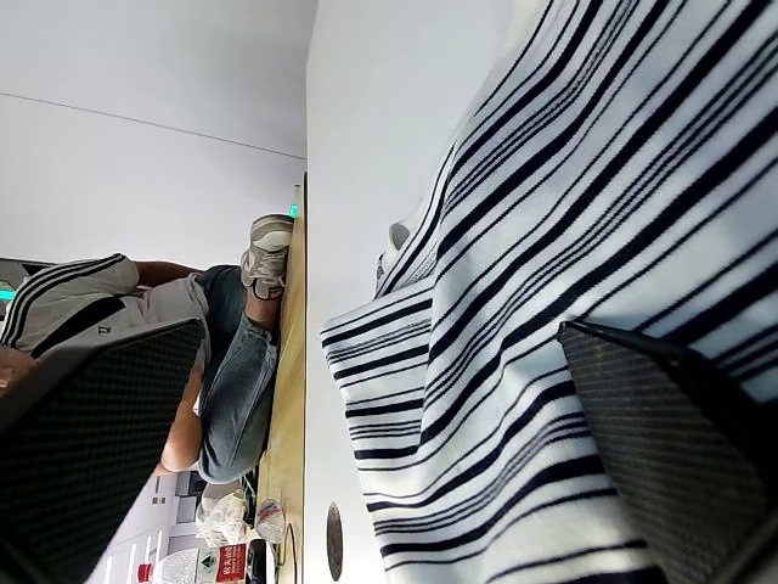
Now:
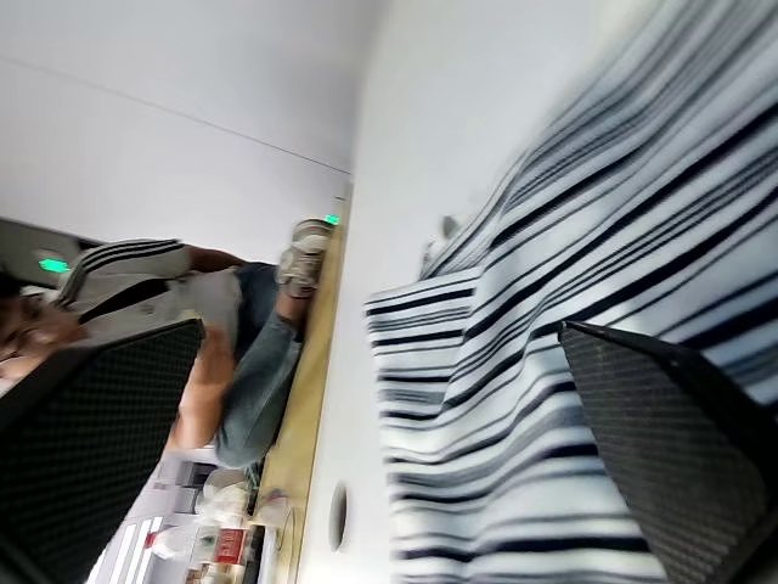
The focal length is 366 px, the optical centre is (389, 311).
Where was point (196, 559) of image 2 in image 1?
[200, 581]
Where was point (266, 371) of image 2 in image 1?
[245, 379]
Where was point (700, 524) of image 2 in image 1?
on the gripper
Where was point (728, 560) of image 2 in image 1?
on the gripper
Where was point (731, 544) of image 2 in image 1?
on the gripper
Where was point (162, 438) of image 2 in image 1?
on the gripper
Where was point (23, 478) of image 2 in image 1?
on the gripper
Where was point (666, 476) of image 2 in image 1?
on the gripper
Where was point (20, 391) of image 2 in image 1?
on the gripper
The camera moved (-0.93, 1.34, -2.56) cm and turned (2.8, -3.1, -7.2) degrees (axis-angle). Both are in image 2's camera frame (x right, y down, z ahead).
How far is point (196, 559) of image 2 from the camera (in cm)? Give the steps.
In image 1: (200, 581)
Lens distortion: small
With the camera's turn undone = (200, 581) rotated by (-2.8, 3.1, 7.2) degrees = (185, 576)
Disparity in y = 576 - 559 = 17 px
Pixels from centre = 576 - 311 = 265 px
Depth = (focal length * move down - pixels from centre * move ahead) / disparity = (366 * 1.34 - 265 * (-2.56)) / 17 = (490.44 - (-678.4)) / 17 = 1168.84 / 17 = 68.8 cm
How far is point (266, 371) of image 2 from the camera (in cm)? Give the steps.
In image 1: (245, 379)
Lens distortion: small
With the camera's turn undone = (245, 379) rotated by (-2.8, 3.1, 7.2) degrees = (258, 379)
Disparity in x = 258 - 266 = -8 px, too small to triangulate
Depth: about 82.8 cm
